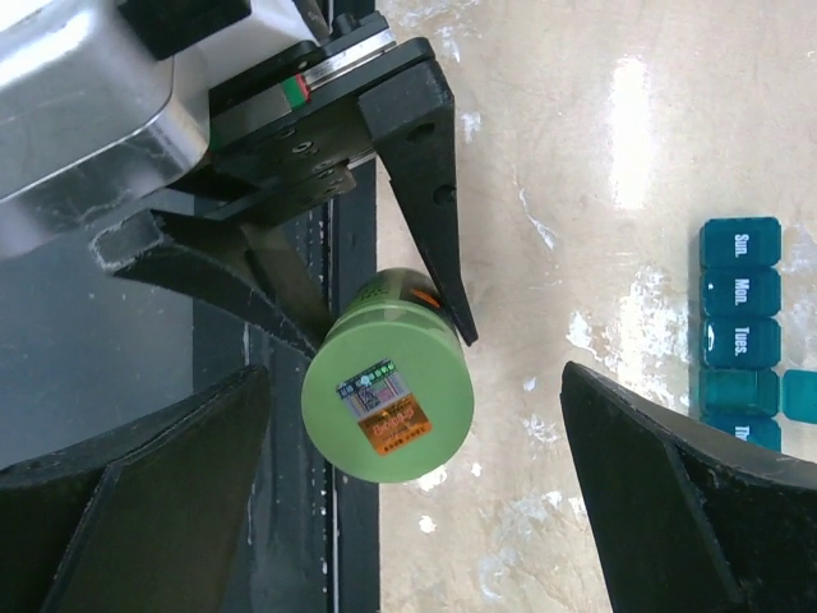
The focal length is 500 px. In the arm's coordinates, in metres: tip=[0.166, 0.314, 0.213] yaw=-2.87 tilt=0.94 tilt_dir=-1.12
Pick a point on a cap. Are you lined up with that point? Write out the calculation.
Cap: at (386, 395)
Where the gripper would land if lowered vertically: (413, 374)
Offset right in the image ≈ -0.006 m
Offset up in the image ≈ -0.006 m
Image right, in the arm's axes = (cos(yaw), sin(yaw)) = (cos(-2.87), sin(-2.87)) = (-0.963, -0.268)
Image up, in the arm's axes = (-sin(yaw), cos(yaw)) = (0.268, -0.963)
Move = offset right * image right + offset up * image up = -0.006 * (-0.963, -0.268) + (-0.006) * (0.268, -0.963) = (0.004, 0.007) m
Goal = tip + move = (0.166, 0.314) + (0.004, 0.007) = (0.170, 0.321) m
Distance to move = sqrt(0.004^2 + 0.007^2) = 0.008 m
Lined up (within 0.02 m)? 0.008 < 0.02, so yes
